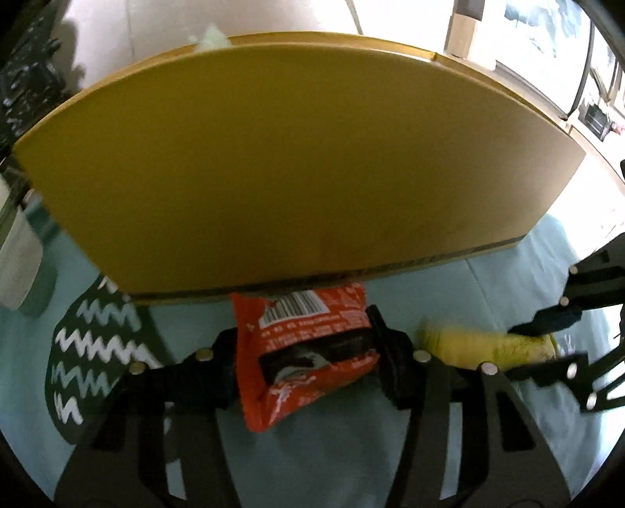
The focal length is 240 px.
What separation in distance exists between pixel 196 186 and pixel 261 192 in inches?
0.78

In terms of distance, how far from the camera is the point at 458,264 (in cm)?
15.8

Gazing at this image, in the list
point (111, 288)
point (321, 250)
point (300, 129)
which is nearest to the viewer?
point (300, 129)

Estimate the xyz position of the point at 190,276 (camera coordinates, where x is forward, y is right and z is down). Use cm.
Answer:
(9.9, -5.5, 1.2)

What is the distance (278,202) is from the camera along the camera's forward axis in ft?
0.245

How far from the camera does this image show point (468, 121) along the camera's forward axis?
0.057 m

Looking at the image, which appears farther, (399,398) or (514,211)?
(514,211)

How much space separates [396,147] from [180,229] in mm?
75

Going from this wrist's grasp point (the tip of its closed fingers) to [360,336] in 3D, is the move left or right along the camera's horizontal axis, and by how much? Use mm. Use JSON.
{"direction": "right", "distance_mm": 20}

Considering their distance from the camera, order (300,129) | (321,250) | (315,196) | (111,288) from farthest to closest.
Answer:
(111,288)
(321,250)
(315,196)
(300,129)

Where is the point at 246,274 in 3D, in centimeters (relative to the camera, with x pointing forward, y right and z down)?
(10.7, -3.0, 1.2)

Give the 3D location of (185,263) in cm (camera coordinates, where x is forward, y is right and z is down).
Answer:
(9.0, -5.3, 0.6)

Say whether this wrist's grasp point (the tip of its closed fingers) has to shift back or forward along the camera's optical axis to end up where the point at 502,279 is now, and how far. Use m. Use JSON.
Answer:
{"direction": "forward", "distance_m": 0.021}

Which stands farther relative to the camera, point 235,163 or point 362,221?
point 362,221

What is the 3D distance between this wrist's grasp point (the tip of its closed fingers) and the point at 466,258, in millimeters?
128

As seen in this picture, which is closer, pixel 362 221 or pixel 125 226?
pixel 125 226

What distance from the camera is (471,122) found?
0.189 ft

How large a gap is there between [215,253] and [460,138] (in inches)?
3.90

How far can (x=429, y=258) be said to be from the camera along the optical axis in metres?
0.138

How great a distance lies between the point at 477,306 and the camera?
0.452 ft

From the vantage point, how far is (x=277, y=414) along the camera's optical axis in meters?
0.074

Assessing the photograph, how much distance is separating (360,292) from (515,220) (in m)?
0.125

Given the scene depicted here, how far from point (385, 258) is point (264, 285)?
6.4 cm

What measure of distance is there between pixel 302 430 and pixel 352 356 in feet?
0.168

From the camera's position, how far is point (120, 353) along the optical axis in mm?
103

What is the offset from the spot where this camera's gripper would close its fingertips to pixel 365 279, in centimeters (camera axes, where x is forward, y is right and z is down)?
(1.1, 3.3, -1.6)

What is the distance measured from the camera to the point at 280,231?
0.087 m
